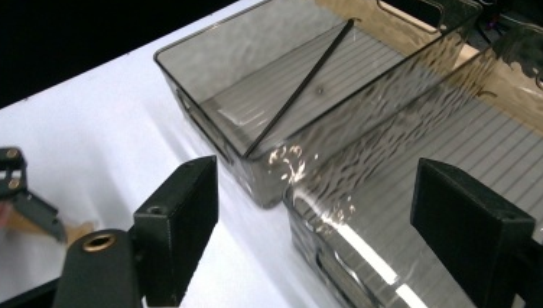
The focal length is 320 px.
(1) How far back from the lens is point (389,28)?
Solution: Depth: 363 millimetres.
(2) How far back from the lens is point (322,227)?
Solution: Depth: 248 millimetres.
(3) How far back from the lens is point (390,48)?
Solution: Depth: 363 millimetres.
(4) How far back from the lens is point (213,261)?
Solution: Depth: 245 millimetres.
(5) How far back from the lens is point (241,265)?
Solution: Depth: 240 millimetres.
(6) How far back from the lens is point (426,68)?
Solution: Depth: 274 millimetres.
